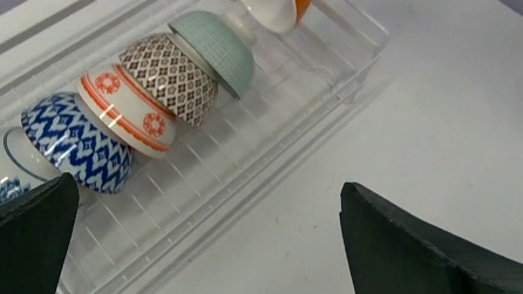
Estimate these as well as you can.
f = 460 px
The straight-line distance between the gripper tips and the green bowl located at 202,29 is 325 millimetres.
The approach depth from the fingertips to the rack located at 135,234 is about 147 millimetres.
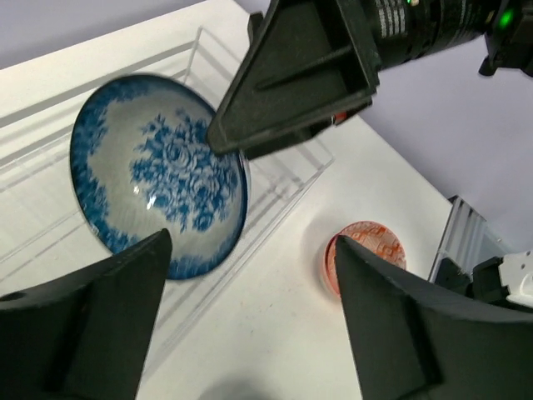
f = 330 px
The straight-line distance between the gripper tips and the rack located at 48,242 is 328 millimetres.
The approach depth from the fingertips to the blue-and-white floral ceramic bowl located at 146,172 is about 70 millimetres.
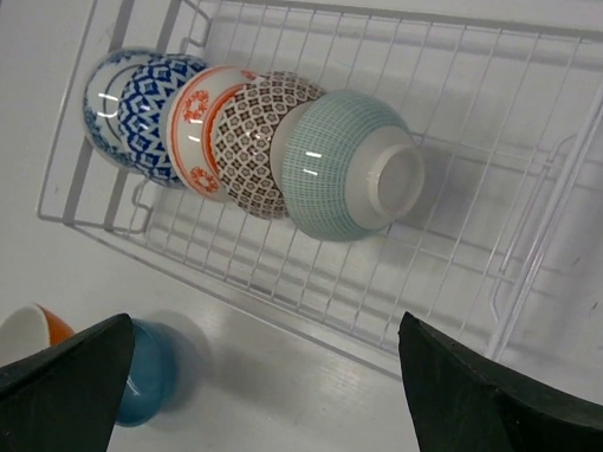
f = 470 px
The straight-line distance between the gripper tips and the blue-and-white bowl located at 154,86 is 290 millimetres.
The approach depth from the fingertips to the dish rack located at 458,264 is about 172 millimetres.
